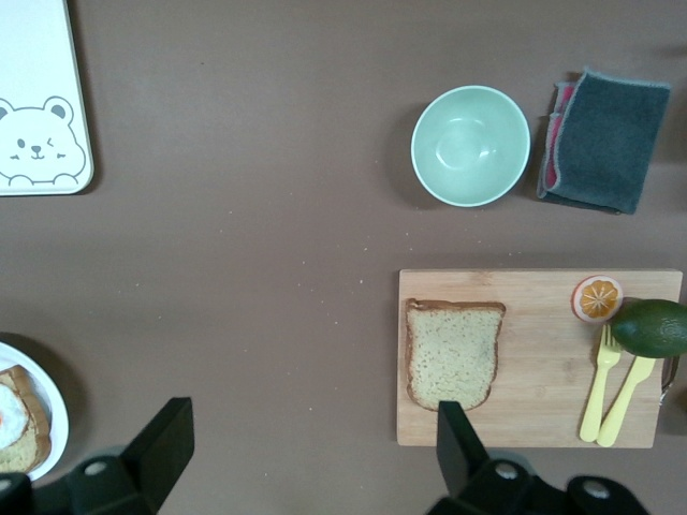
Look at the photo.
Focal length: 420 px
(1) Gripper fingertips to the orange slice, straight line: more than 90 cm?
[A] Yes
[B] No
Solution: B
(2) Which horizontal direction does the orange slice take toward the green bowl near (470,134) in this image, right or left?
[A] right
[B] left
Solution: B
